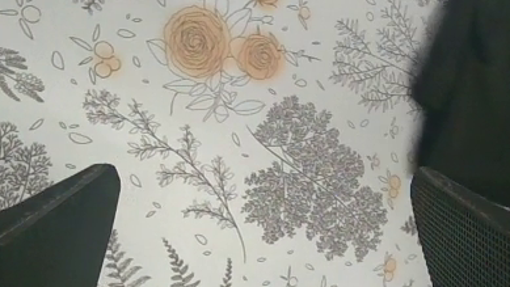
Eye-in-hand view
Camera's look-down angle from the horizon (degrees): 59 degrees
